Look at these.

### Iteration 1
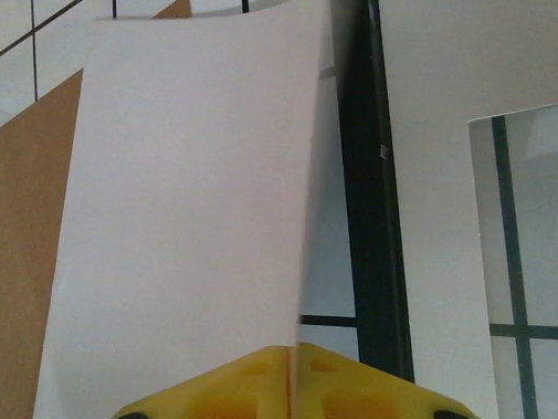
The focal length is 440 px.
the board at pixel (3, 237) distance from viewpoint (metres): 0.342
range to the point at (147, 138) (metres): 0.238
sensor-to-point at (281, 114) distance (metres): 0.188

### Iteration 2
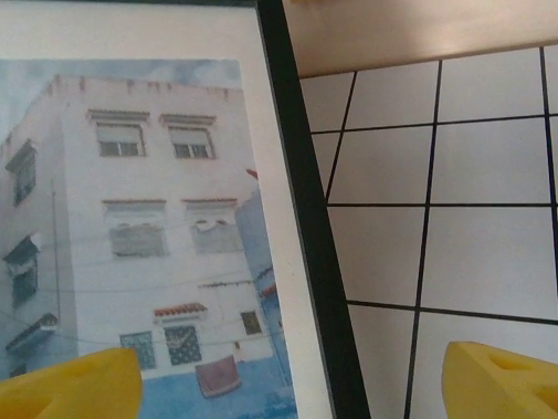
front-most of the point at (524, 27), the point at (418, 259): point at (418, 259)
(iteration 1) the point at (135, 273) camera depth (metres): 0.244

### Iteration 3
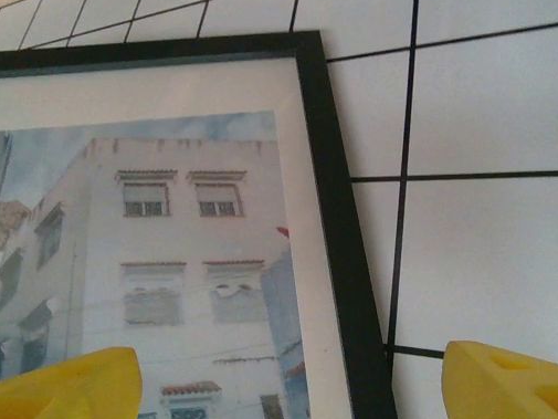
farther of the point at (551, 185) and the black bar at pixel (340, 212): black bar at pixel (340, 212)
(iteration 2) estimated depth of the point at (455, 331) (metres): 0.330
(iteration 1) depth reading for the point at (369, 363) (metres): 0.156
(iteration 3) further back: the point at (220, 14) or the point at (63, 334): point at (220, 14)
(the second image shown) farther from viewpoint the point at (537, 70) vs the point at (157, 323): point at (537, 70)
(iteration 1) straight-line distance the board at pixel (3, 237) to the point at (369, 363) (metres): 0.313
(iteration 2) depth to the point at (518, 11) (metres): 0.433
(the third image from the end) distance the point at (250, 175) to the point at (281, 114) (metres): 0.031
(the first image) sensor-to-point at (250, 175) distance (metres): 0.198
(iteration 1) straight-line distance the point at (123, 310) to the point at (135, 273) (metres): 0.025
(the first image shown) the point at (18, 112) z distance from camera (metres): 0.332
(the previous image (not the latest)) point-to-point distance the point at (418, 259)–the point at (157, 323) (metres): 0.230
